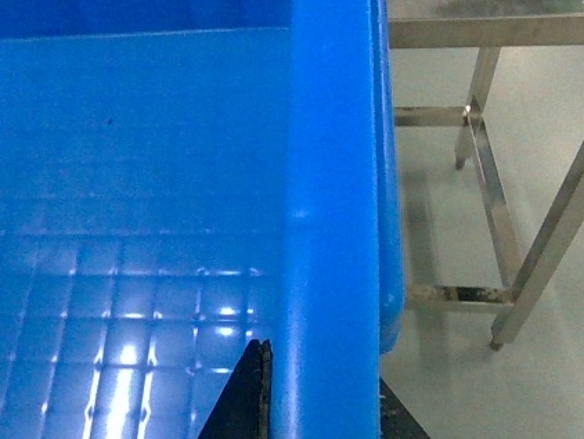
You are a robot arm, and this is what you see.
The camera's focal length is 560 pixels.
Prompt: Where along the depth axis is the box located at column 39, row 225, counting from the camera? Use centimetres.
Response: 27 cm

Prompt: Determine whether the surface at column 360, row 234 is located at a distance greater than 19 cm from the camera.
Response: nope

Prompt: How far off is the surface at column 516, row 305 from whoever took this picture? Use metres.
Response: 1.13 m

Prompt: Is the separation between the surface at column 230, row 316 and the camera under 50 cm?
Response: yep

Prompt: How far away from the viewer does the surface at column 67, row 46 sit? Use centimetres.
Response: 31 cm

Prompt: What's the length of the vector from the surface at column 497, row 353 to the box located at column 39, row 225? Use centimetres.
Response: 113 cm

